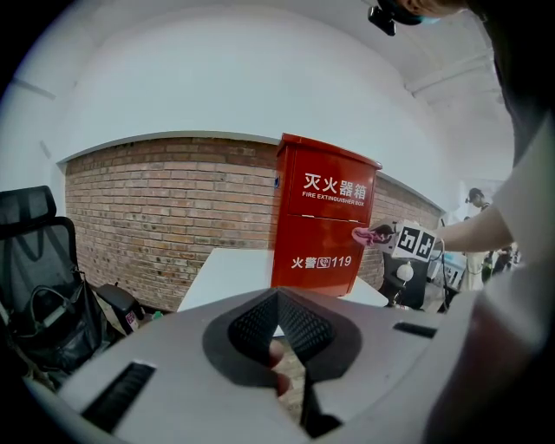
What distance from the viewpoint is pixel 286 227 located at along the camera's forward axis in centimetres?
36.5

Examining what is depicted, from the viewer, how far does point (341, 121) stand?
69.7 centimetres

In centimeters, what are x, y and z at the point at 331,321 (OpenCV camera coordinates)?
(2.9, 5.3, 5.7)

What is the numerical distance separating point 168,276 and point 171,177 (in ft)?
2.38

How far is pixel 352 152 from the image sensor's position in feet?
1.12

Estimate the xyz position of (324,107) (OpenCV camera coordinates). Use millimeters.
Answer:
(312, -753, 657)

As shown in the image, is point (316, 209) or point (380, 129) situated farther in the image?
point (380, 129)

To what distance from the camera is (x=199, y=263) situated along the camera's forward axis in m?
0.82

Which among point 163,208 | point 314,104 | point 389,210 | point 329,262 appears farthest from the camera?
point 389,210

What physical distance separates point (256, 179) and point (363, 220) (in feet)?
2.11

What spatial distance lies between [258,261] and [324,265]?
0.41m

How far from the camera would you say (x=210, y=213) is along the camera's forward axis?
78.2cm

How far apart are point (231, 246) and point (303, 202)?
2.159ft

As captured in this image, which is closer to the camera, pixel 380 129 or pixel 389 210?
pixel 380 129

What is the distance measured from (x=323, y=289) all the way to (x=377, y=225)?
28.1 centimetres

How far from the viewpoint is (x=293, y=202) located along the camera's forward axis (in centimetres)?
35.6

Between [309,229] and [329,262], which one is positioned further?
[329,262]

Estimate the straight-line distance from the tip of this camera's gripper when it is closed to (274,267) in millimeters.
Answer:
281

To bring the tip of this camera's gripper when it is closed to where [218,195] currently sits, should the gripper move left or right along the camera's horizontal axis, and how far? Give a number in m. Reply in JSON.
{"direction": "left", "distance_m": 0.369}

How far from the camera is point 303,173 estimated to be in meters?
0.34

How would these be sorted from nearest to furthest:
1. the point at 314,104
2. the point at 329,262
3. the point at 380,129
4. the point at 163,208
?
the point at 329,262 < the point at 314,104 < the point at 163,208 < the point at 380,129

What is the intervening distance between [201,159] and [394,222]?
3.209 feet

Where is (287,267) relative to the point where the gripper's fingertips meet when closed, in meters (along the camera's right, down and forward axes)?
(0.025, 0.083, 0.276)

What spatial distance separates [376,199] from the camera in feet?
3.36

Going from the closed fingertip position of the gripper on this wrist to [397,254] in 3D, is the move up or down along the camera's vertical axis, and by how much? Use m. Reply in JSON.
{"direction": "down", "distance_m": 0.024}

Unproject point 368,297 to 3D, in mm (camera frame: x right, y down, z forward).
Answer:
(398, 324, 451)

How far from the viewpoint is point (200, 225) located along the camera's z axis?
0.78 metres
